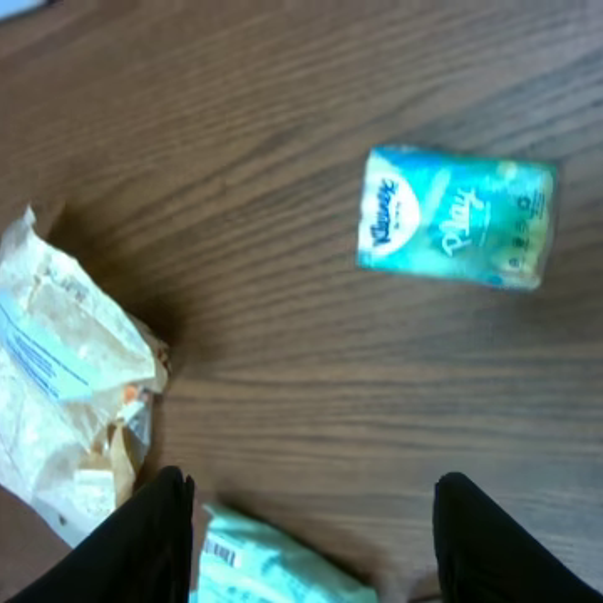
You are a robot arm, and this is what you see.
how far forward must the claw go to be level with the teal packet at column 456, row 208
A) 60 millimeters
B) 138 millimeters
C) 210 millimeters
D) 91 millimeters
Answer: B)
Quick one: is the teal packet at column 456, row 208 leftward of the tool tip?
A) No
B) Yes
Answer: A)
